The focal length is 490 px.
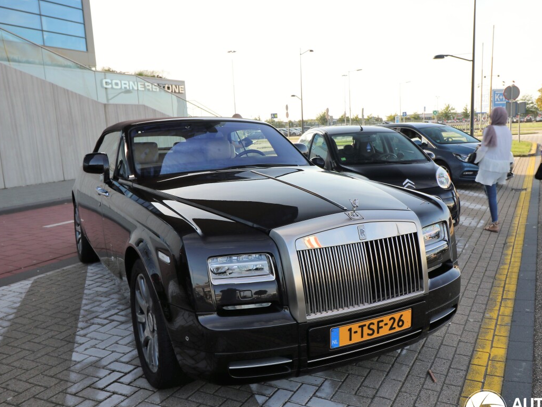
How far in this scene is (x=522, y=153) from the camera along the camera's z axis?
2039 cm

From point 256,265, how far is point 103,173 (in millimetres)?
2538

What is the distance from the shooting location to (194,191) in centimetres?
343

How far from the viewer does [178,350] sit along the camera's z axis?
9.06 feet

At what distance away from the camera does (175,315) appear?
272cm

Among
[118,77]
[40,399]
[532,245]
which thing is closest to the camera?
[40,399]

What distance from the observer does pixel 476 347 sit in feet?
11.8

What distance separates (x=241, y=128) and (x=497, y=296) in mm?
2911

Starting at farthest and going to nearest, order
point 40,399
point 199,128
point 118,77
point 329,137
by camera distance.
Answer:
point 118,77 > point 329,137 > point 199,128 > point 40,399

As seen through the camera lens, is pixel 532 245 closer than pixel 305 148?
No

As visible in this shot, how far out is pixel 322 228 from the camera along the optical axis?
2.65 metres

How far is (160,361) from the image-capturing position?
2.99 meters

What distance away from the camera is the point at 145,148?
423 centimetres

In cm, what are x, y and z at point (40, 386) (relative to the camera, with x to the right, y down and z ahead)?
(-154, 122, 334)

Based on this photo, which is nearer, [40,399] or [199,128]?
[40,399]

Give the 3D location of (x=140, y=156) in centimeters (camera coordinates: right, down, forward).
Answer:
(-109, -39, 416)

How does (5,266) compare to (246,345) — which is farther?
(5,266)

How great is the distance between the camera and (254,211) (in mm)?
2898

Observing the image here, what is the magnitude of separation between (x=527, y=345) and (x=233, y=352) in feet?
7.80

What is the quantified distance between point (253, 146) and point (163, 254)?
1.90 meters

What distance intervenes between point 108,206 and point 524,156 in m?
19.6

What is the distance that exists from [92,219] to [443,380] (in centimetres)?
357

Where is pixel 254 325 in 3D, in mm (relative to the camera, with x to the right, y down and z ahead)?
(-87, 630, 2528)
